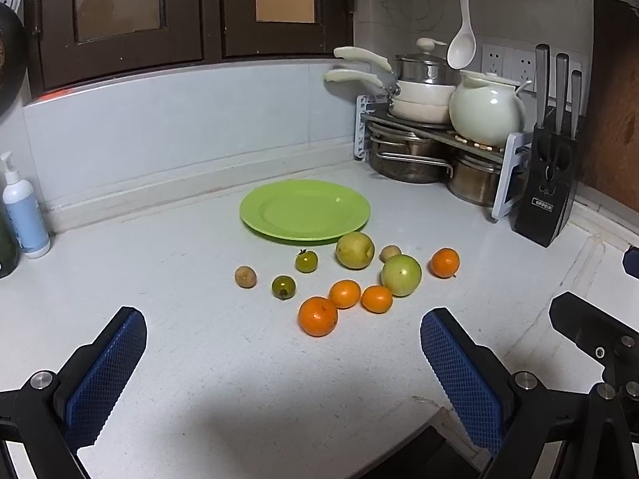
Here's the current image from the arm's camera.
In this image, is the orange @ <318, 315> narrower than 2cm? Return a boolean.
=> false
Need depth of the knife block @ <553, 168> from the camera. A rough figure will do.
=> About 41cm from the camera.
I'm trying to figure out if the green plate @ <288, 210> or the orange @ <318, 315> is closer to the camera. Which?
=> Going with the orange.
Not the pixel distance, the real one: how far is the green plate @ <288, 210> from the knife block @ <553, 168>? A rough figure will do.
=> I'd say 48cm.
